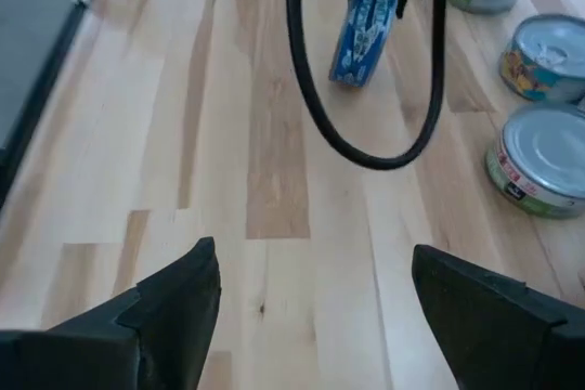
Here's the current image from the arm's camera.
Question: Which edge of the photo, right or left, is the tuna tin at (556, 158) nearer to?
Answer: right

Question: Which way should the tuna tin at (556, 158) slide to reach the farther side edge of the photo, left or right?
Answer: left

